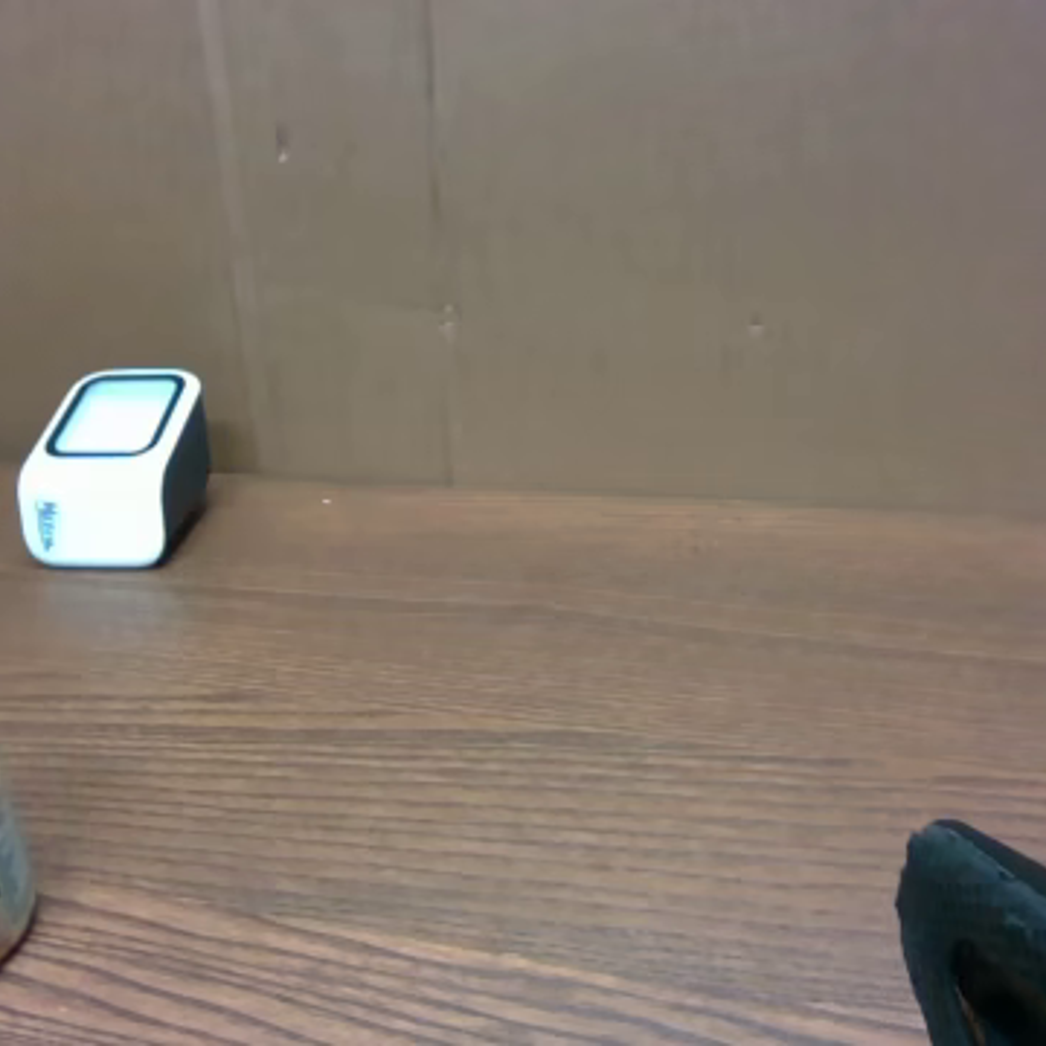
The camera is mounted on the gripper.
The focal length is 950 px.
Suppose the picture is rotated 270 degrees counterclockwise. Is the white barcode scanner then in the bottom or top half? -> Top.
Would the white barcode scanner appear on the left or right if this photo were shown mirrored? -> Right.
